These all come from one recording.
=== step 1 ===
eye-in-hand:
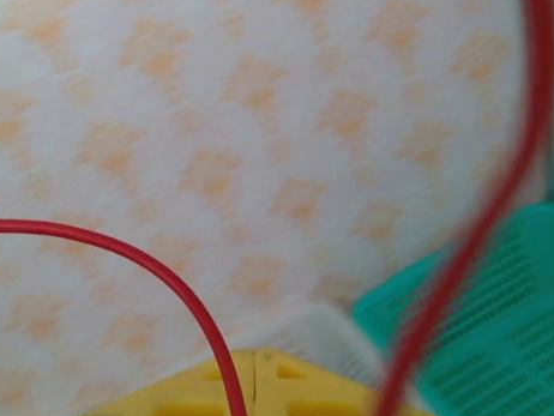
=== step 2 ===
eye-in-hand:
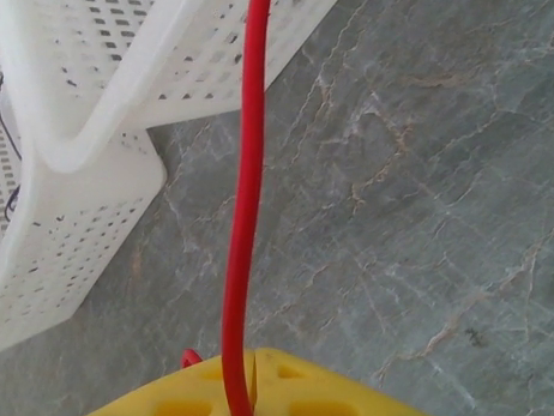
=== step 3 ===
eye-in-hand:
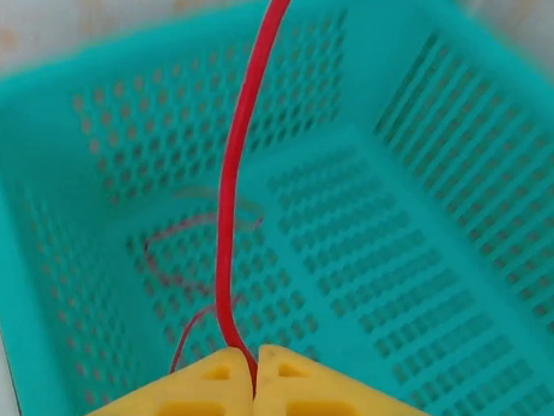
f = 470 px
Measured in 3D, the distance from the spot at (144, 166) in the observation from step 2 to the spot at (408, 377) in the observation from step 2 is 190 millimeters.
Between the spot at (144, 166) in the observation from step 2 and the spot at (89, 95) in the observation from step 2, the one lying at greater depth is the spot at (144, 166) in the observation from step 2.
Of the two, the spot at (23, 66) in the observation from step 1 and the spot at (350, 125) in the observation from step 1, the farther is the spot at (350, 125) in the observation from step 1.
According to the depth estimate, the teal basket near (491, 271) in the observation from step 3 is 282 millimeters from the camera.
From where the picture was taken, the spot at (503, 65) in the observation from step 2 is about 172 millimeters away.
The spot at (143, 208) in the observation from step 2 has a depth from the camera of 311 millimeters.
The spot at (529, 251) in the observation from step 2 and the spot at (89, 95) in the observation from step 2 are 193 millimeters apart.
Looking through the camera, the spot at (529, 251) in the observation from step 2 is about 167 millimeters away.
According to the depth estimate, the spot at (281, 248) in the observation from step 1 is 491 millimeters from the camera.
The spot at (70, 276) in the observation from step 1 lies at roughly 446 millimeters from the camera.
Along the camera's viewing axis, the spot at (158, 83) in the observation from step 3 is 243 millimeters out.
